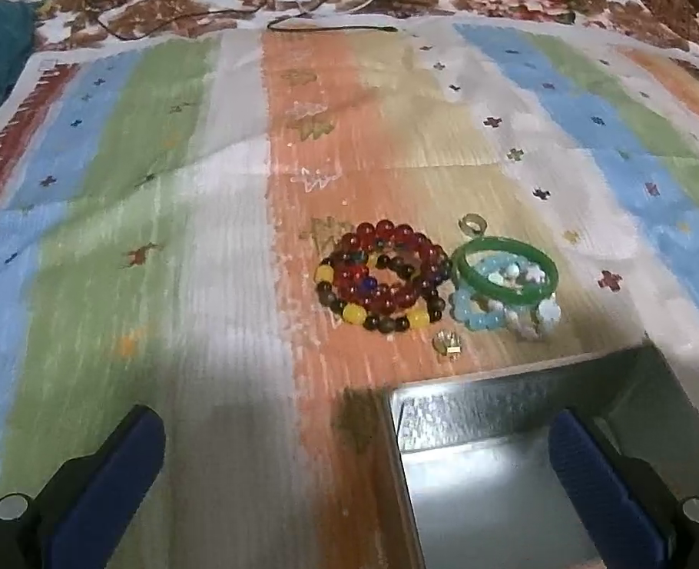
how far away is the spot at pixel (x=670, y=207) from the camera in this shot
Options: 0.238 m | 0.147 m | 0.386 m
0.386 m
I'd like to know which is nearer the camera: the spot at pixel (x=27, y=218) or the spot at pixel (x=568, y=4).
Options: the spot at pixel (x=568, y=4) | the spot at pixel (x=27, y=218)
the spot at pixel (x=27, y=218)
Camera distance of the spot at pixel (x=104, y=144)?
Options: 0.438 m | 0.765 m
0.438 m
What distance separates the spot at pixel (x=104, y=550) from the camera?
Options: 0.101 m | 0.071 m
0.071 m
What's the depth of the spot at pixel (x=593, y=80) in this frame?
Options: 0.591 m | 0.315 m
0.591 m
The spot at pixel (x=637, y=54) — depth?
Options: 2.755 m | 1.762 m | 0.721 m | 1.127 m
0.721 m
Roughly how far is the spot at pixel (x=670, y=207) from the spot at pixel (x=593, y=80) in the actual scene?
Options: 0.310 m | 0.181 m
0.310 m
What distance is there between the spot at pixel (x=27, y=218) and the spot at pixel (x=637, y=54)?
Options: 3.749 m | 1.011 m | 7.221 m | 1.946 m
1.011 m
